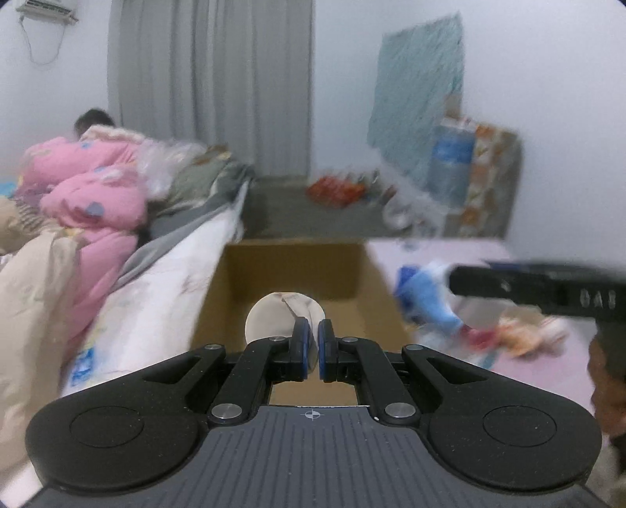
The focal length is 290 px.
(1) Between the cardboard box @ column 289, row 269 and the spot at column 146, row 52, which is further from where the shot was taken?
Solution: The spot at column 146, row 52
(2) In this picture, how far from the camera is the spot at column 523, row 163?
Solution: 93.6 cm
(3) How far is the spot at column 285, row 228 from where the picture was taken?
Solution: 185.5 cm
(4) In this image, is the spot at column 112, row 152 over 180 cm away from the camera? Yes or no?
Solution: No
(5) Which one is closer up, the spot at column 290, row 15 or the spot at column 213, row 418?
Solution: The spot at column 213, row 418
(6) Is the spot at column 129, row 289 less than 23 cm away from where the picture was taken? Yes or no?
Solution: No
(7) How far is the cardboard box @ column 289, row 269 located from the spot at column 285, row 228?
Solution: 142.8 cm
